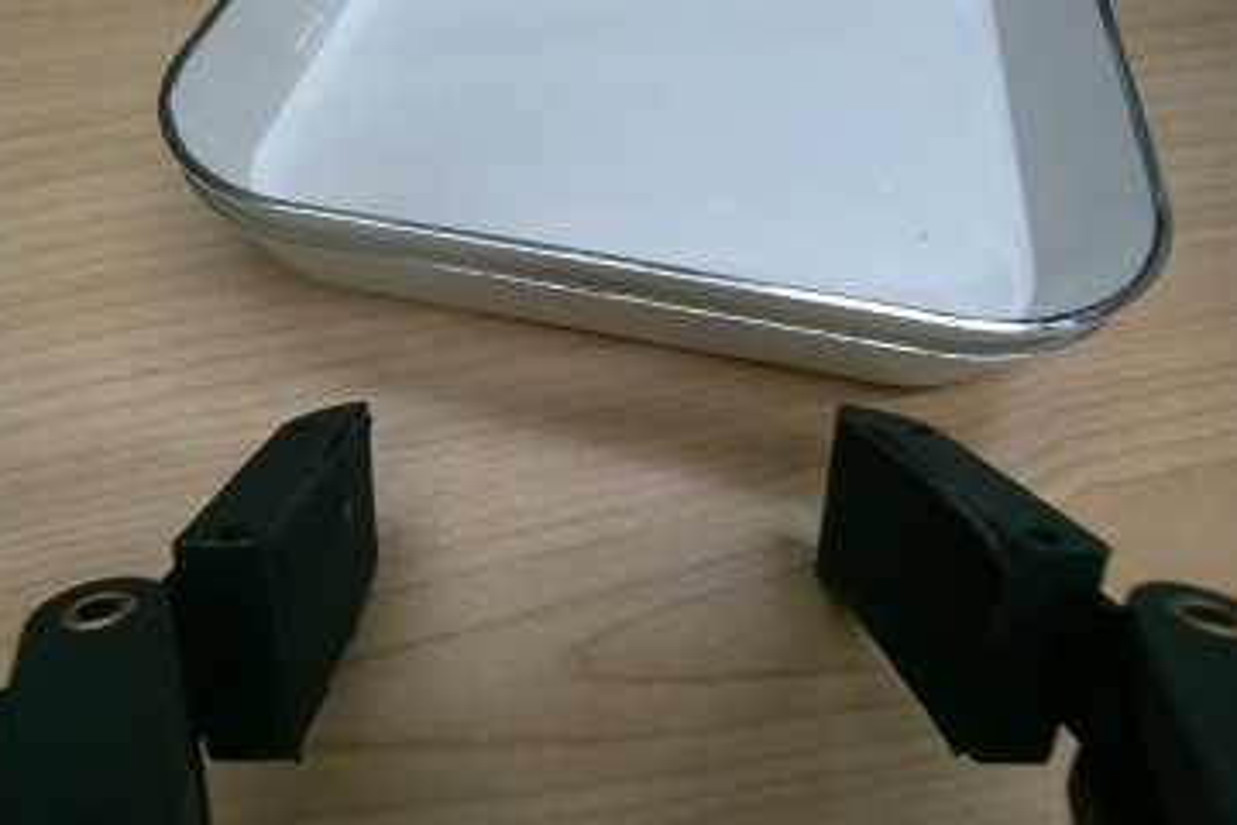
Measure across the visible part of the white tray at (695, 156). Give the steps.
Actual size ~ 14.4 cm
Opposite edges: (201, 192), (1163, 192)
Size in pixels = 1163 - 201 = 962 px
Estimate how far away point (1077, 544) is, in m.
0.064
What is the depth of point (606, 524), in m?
0.116
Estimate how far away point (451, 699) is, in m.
0.104
